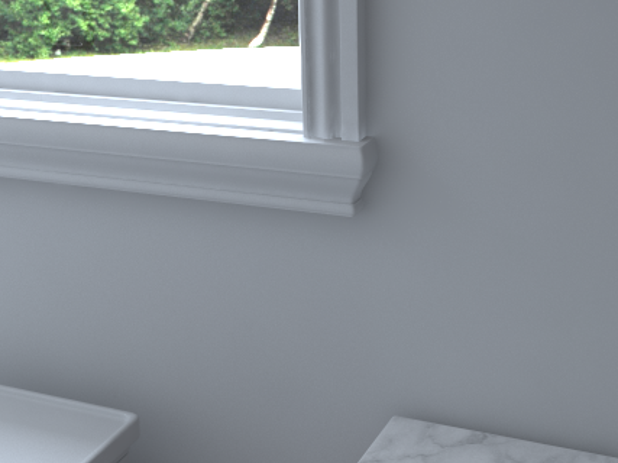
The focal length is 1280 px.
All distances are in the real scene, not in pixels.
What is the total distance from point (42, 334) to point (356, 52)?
69cm

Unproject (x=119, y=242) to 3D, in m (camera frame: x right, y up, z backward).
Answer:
(-0.27, -0.02, -1.78)

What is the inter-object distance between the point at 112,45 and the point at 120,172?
39.8 feet

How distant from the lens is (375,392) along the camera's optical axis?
170 cm

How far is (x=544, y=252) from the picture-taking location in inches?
60.9

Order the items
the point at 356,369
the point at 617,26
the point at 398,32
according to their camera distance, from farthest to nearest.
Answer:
the point at 356,369, the point at 398,32, the point at 617,26

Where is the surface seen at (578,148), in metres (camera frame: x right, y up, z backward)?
(0.30, 0.09, -1.49)

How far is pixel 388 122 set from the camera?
5.14 feet

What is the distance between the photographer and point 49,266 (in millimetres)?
1847

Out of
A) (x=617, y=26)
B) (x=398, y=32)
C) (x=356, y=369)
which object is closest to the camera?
(x=617, y=26)

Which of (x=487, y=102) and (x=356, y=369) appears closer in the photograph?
(x=487, y=102)

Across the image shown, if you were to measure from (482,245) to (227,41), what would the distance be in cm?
1225

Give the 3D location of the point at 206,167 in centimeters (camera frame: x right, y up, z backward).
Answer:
(-13, 8, -164)

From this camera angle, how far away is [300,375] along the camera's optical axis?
174 cm

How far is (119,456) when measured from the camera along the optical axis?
5.71ft

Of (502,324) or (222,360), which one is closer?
(502,324)

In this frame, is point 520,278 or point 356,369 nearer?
point 520,278

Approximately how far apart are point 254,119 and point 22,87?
38 cm

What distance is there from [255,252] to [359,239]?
15 centimetres

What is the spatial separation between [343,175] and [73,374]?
1.93 feet

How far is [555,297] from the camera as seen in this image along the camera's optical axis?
1561mm

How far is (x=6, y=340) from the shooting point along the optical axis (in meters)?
1.93

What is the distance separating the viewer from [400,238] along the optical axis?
161cm
